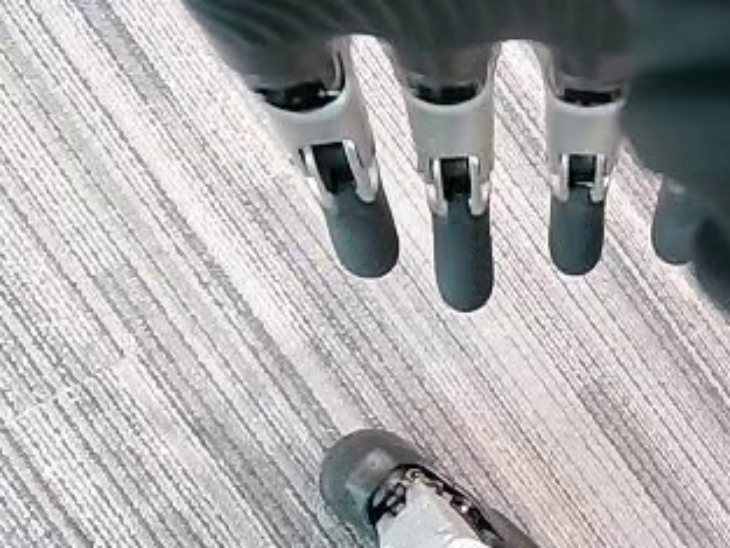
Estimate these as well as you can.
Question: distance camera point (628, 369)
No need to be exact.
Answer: 0.49 m from the camera.

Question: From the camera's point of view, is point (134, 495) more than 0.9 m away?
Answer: no

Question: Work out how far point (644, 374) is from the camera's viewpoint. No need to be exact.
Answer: Depth: 0.49 m.

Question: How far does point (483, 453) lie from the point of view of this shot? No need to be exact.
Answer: Somewhere near 0.48 m.

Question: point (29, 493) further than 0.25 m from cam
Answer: yes

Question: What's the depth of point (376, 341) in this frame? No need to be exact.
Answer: It's roughly 0.51 m from the lens.

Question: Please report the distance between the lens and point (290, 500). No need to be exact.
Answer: Close to 0.48 m.

